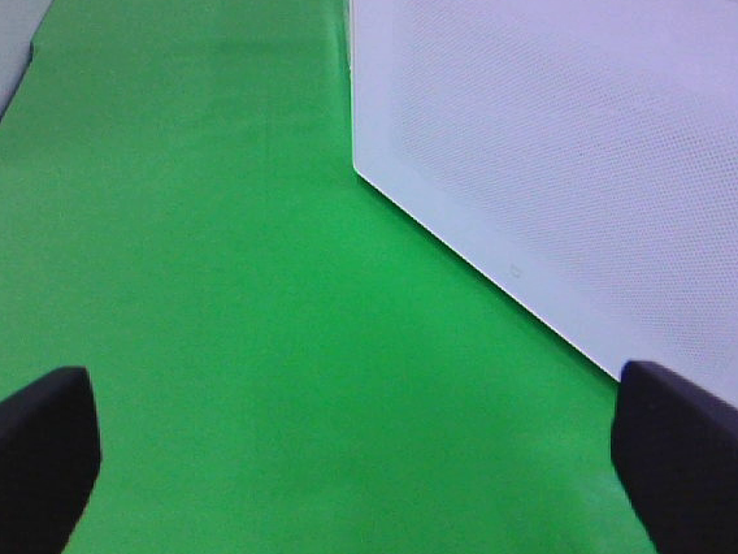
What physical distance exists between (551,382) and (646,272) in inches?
4.21

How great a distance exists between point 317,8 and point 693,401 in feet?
2.538

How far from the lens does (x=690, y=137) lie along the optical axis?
0.975 feet

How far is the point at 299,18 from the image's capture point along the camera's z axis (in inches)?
30.16

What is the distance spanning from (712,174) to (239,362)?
0.307 m

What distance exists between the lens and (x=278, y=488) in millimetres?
388

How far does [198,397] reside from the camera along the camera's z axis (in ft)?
1.410

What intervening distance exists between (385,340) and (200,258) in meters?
0.168

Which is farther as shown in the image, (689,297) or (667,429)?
(689,297)

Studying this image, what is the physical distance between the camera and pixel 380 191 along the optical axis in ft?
1.797

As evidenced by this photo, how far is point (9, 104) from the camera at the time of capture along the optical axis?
2.242 ft

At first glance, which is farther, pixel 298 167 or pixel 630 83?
pixel 298 167

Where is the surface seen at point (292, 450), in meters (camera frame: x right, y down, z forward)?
(-0.047, 0.107, 0.404)

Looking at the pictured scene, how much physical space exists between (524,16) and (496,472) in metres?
0.260

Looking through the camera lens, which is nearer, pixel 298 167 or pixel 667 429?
pixel 667 429

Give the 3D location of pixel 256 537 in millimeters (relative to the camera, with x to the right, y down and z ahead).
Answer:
(-63, 146, 370)

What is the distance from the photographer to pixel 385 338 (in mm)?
457

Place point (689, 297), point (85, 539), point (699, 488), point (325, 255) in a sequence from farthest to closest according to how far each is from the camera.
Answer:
point (325, 255) → point (85, 539) → point (689, 297) → point (699, 488)

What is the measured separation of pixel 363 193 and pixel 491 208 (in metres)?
0.152

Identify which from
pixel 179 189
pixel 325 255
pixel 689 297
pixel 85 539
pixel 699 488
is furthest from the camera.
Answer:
pixel 179 189

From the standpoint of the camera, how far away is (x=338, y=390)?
1.412 ft

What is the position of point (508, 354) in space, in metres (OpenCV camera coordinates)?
(0.096, 0.053, 0.446)

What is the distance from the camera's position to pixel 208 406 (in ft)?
1.395
